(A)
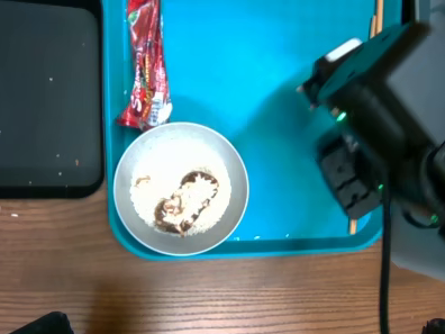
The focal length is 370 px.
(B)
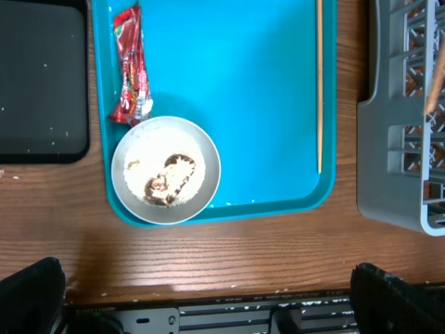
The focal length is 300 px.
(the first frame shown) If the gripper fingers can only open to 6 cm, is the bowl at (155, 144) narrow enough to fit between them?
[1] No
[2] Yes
[1] No
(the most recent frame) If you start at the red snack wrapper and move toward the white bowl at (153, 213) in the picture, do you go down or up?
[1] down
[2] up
[1] down
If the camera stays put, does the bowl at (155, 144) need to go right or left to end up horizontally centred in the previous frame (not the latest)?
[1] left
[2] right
[2] right
